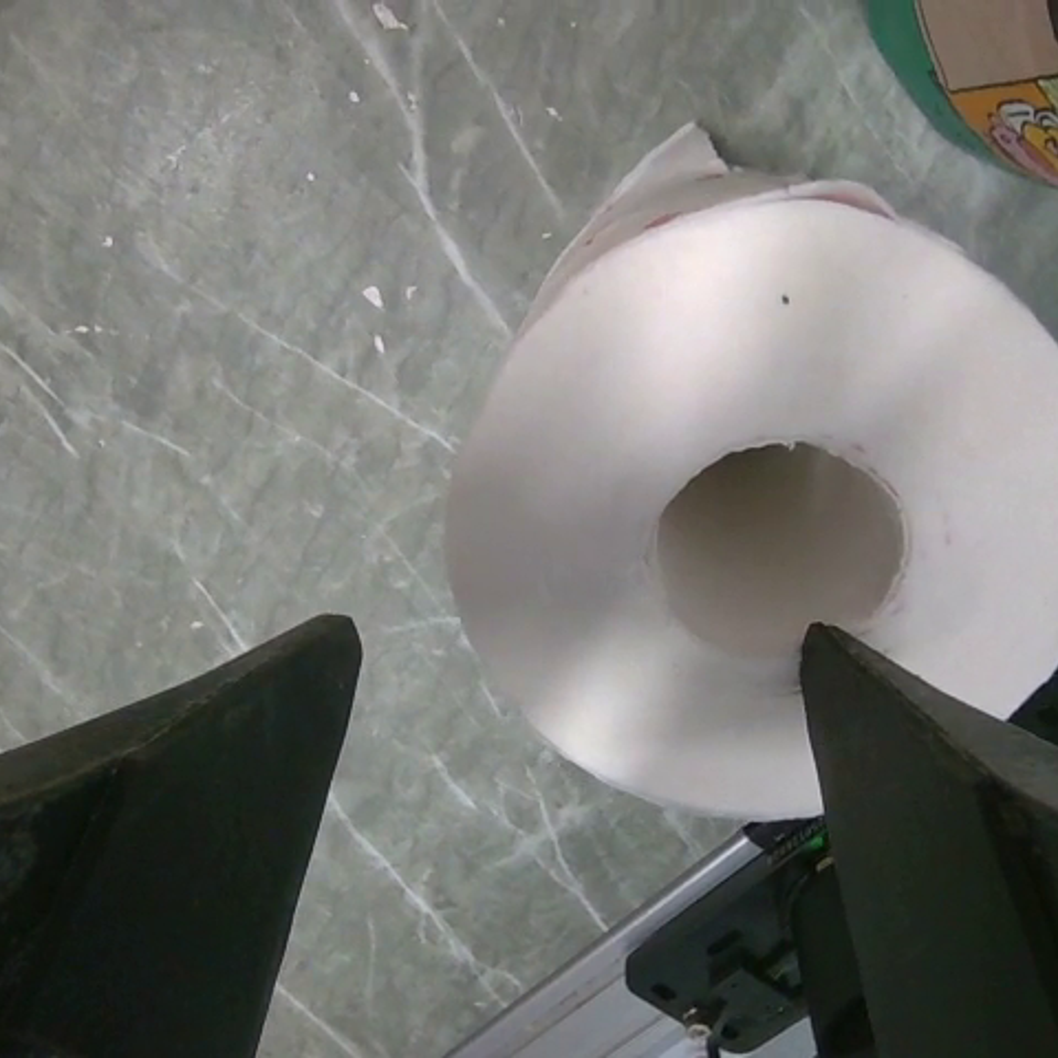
The white roll is at a depth of 5 inches.
The real width of the white roll is roughly 4 inches.
